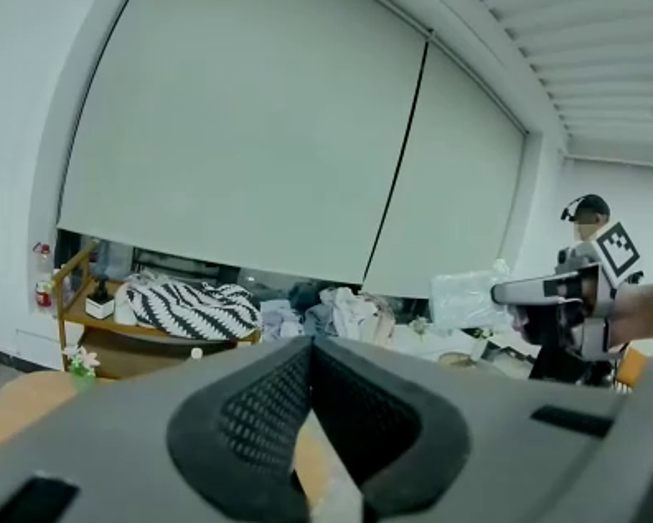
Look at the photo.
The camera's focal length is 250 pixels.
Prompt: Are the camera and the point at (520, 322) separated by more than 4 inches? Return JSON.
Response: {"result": true}

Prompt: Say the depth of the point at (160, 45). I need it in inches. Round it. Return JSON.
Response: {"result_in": 29}

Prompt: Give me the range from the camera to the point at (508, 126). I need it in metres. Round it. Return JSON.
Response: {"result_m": 1.98}

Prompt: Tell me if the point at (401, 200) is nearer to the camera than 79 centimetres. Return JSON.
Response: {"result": false}

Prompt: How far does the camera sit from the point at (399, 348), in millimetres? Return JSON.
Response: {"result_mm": 1860}

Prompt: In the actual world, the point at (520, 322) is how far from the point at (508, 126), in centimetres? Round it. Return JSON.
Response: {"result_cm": 276}

